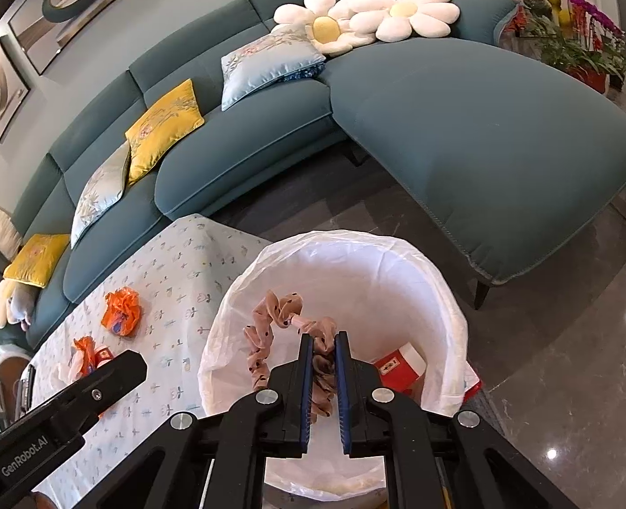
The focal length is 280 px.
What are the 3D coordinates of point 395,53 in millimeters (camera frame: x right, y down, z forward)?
(277, -712, 750)

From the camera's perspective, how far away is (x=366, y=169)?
1.067 m

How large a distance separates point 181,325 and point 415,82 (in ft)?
2.408

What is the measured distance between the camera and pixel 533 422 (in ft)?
1.286

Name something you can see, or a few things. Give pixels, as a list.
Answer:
- pink dotted scrunchie (274, 323)

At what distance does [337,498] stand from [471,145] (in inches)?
20.44

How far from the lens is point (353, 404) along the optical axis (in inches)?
2.93

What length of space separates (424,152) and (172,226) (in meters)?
0.505

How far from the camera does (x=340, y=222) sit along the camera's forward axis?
96.1cm

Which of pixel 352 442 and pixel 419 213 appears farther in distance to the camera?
pixel 419 213

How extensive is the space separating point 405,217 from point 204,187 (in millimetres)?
678

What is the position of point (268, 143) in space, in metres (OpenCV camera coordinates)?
(-0.146, -0.367, 0.853)

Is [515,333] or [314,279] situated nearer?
[314,279]

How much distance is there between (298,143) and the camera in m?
0.893

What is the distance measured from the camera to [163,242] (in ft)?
1.613

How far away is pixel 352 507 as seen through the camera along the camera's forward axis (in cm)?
20.8

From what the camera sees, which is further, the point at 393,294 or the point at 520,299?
the point at 520,299

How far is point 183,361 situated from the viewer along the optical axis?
11.90 inches
